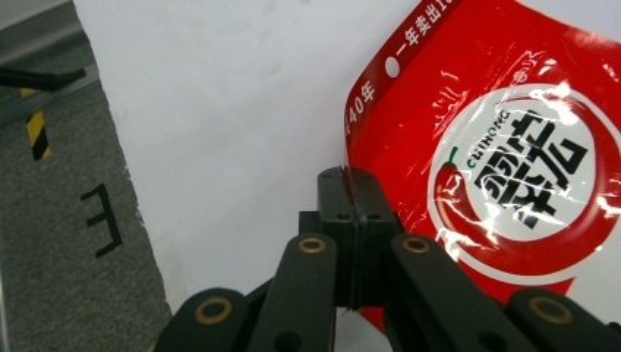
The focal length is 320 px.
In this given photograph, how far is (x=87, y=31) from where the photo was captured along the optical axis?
179 mm

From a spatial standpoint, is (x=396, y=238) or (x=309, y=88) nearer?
(x=396, y=238)

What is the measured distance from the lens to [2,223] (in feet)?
2.708

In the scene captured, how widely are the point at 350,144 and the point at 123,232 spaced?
82.8 cm

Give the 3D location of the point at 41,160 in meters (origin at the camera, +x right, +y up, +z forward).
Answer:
(-0.758, 0.043, 0.888)

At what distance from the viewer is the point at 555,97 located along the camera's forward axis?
12.5 cm

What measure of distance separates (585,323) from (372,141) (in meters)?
0.078

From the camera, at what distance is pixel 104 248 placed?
2.516 feet

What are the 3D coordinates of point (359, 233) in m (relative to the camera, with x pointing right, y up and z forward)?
(0.012, -0.014, 0.079)

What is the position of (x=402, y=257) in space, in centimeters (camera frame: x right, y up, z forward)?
(1.9, -1.7, 6.8)

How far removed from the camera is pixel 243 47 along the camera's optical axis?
0.162 m

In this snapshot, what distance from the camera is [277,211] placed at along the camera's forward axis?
0.402 feet

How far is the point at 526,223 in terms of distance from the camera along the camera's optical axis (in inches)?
4.22

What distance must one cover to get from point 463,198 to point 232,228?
86 mm

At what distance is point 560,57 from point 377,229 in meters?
0.120

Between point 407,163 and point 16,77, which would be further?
point 16,77

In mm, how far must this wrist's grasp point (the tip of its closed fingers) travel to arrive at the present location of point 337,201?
26

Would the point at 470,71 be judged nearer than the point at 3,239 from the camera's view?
Yes

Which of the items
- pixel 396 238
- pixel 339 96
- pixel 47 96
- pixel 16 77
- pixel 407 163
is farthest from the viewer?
pixel 47 96

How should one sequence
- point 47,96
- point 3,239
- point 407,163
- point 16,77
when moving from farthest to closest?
point 47,96 > point 16,77 > point 3,239 > point 407,163

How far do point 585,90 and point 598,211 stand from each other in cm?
5.1

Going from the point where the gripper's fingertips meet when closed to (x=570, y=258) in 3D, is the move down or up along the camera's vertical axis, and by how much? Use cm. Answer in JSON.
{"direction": "down", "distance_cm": 1.9}

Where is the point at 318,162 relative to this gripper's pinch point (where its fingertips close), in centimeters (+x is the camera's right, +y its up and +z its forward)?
(-0.6, 1.3, 1.6)

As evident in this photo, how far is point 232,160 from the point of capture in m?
0.134

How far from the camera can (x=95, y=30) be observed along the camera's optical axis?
0.589 ft

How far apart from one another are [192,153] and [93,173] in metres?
0.878

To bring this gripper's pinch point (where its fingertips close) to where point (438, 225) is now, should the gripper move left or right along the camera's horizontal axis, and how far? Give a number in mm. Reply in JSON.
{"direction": "right", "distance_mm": 35}
